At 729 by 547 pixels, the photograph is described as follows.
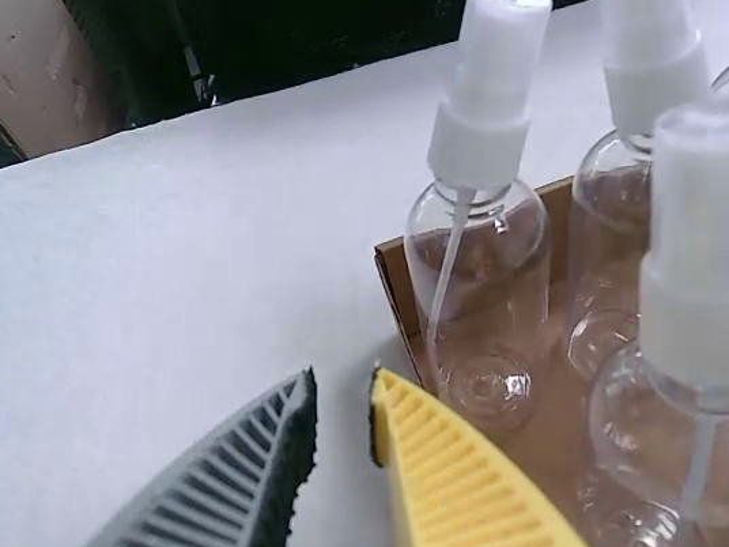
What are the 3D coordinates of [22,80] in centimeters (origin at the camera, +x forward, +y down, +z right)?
(91.8, -28.5, -50.7)

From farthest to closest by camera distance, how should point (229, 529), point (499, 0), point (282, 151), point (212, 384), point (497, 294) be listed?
point (282, 151), point (212, 384), point (497, 294), point (499, 0), point (229, 529)

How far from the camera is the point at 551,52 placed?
1.228 ft

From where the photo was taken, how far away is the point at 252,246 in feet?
1.029

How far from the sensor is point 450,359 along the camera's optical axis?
208mm

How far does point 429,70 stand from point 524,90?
266mm

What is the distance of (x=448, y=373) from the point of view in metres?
0.216

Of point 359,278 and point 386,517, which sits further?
point 359,278

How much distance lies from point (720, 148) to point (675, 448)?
0.195 feet

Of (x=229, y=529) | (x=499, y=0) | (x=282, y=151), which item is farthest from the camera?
(x=282, y=151)

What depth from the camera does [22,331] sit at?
30.7 cm

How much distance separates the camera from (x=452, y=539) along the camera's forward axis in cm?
8.3

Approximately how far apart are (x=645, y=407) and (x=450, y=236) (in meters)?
0.066

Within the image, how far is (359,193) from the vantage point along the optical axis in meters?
0.325

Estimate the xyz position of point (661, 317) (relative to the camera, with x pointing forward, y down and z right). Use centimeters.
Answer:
(10.1, 0.7, 4.9)

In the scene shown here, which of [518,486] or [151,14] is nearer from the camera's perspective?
[518,486]

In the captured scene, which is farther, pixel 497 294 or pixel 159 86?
pixel 159 86

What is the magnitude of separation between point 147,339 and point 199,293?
0.106 feet

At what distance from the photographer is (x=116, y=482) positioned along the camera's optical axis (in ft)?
0.782

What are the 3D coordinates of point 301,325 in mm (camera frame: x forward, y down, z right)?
(272, 23, -28)

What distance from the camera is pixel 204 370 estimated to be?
267 mm

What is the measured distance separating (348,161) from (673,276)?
0.861 ft

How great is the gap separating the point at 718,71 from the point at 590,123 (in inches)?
3.03
